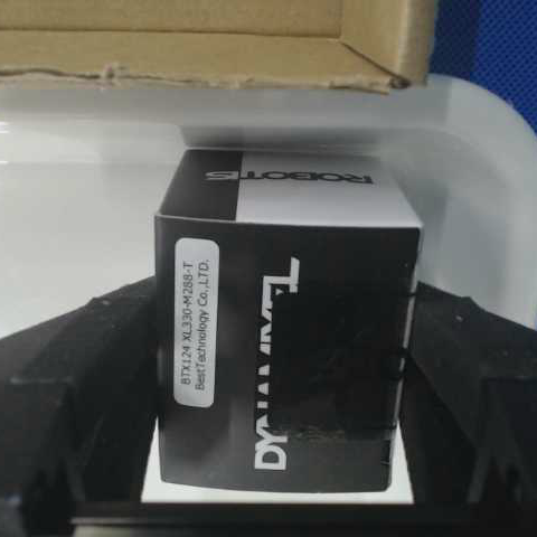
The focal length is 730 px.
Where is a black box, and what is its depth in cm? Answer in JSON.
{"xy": [285, 251], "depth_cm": 12.5}
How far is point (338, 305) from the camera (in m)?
0.129
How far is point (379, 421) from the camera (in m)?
0.138
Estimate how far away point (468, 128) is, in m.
0.155
